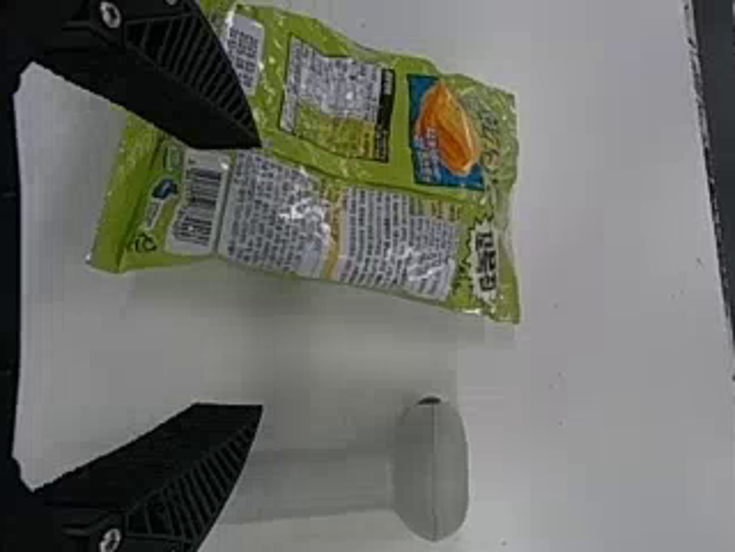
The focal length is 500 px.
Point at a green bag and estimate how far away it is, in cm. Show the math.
Position in the image: (366, 201)
Endpoints: (305, 277), (336, 33)
Apparent size = sqrt((336 - 305)^2 + (277 - 33)^2) = 246 px
Real size ≈ 14.0 cm
Distance = focal length * real size / apparent size = 500 * 14.0 / 246 = 28.5 cm
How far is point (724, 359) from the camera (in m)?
0.48
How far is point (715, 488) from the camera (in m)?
0.44
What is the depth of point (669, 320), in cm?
45.0
